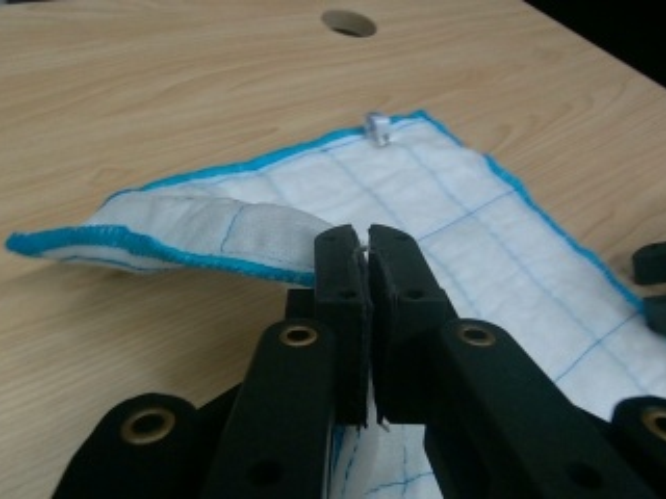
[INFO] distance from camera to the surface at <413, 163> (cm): 27.6
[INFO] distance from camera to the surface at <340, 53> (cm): 35.8
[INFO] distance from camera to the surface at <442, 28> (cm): 42.8
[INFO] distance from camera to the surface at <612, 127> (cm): 37.0
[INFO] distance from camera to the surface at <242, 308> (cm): 19.9
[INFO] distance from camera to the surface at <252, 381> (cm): 6.2
